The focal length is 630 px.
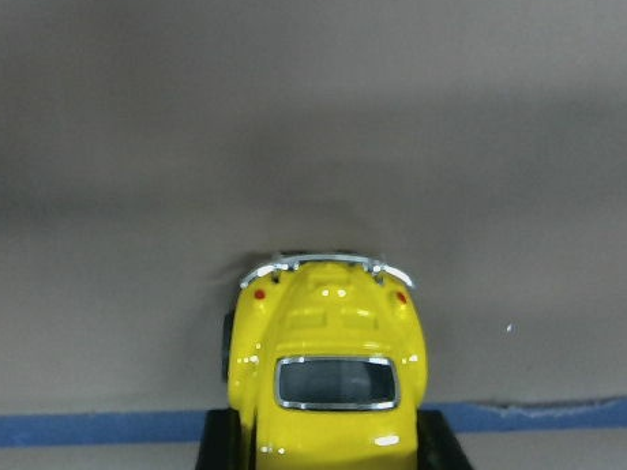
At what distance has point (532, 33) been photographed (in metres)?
0.145

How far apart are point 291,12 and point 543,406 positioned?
12.6 centimetres

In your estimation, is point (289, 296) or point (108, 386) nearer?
point (289, 296)

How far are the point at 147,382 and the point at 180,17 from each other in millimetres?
95

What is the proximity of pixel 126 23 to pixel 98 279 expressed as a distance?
0.064 meters

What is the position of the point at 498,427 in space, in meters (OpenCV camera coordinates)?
(0.052, 0.054, 0.181)

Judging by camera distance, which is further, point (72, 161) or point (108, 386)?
point (108, 386)

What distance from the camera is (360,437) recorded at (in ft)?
0.423

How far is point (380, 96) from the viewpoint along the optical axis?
0.147m

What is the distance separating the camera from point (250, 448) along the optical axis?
5.42 inches

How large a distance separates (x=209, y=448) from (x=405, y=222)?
71 millimetres

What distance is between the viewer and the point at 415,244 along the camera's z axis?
160mm

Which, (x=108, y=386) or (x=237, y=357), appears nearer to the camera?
(x=237, y=357)

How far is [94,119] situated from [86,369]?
0.223 feet

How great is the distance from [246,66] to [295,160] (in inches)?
0.98

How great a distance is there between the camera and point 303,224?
156mm

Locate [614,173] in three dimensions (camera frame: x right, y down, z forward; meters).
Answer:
(0.073, -0.015, 0.158)

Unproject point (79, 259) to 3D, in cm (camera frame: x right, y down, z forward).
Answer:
(-5.9, 0.6, 15.6)

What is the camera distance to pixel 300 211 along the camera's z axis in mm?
155

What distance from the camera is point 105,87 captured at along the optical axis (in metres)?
0.142

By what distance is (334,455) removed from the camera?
12.8 centimetres
